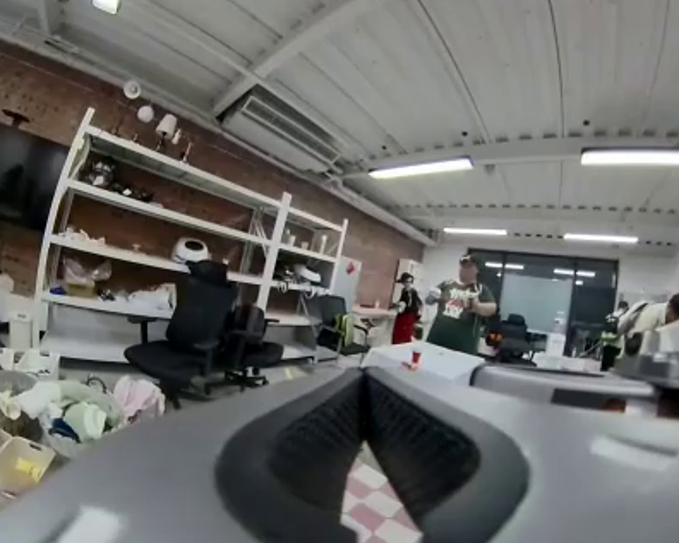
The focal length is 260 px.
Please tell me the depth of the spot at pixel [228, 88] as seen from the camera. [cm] 221.5cm from the camera.
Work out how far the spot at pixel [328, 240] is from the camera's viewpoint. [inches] 146.0in from the camera.
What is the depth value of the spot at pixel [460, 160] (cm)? That's 216.5cm.
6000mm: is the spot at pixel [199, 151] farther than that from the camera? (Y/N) N
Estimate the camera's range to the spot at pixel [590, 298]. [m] It's 4.141m away.
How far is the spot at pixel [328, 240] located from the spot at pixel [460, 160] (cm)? About 211.6cm apart.
